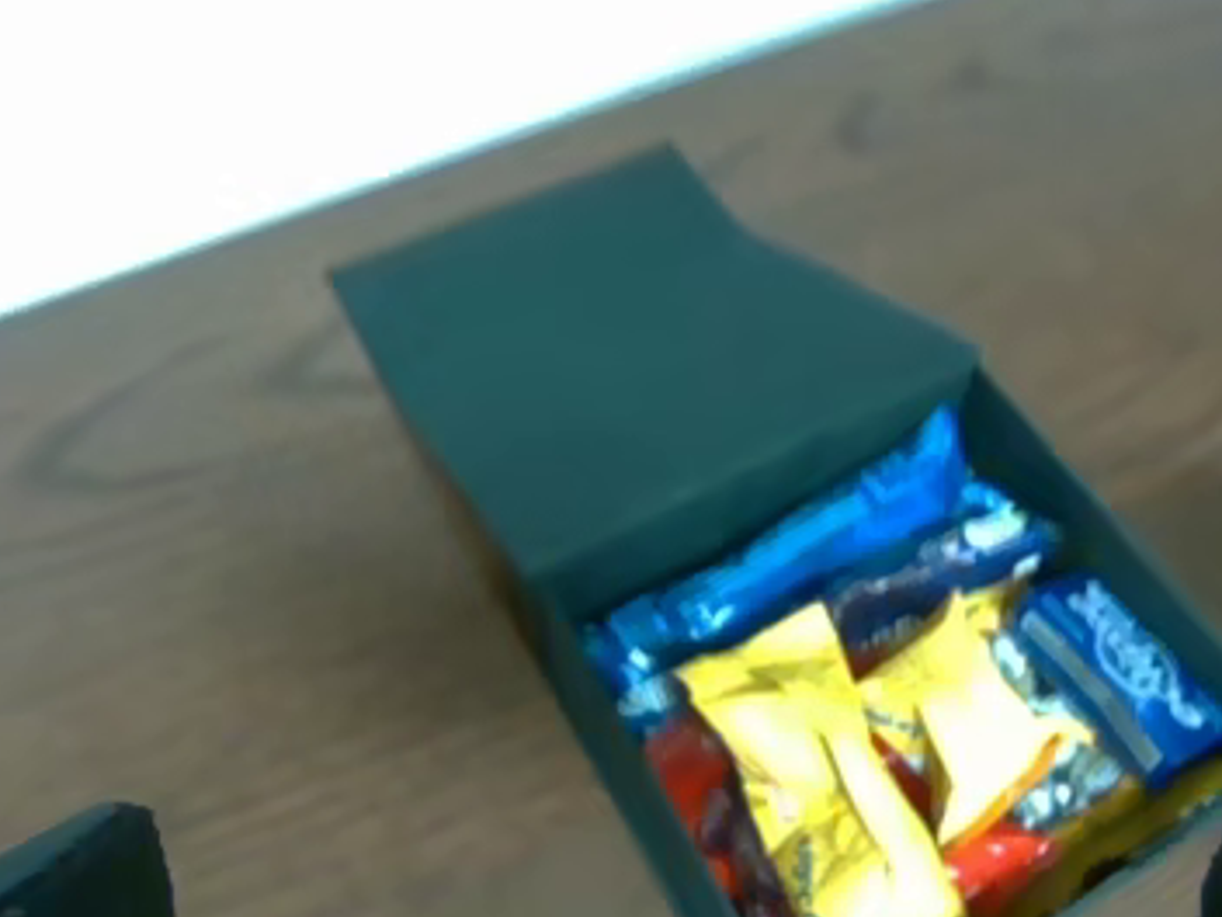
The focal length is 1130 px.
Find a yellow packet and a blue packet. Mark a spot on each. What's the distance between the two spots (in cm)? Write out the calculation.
Yellow packet: at (855, 856), depth ≈ 33.8 cm
Blue packet: at (1164, 724), depth ≈ 37.7 cm
Difference across the image ≈ 11.4 cm
Depth difference = 37.7 − 33.8 = 3.9 cm
Distance = √(difference across the image² + depth difference²) = √(11.4² + 3.9²) = 12.0 cm
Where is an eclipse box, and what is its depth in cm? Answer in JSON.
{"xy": [647, 380], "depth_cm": 47.5}
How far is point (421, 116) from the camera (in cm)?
59.4
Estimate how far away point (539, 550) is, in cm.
39.1
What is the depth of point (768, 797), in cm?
36.4
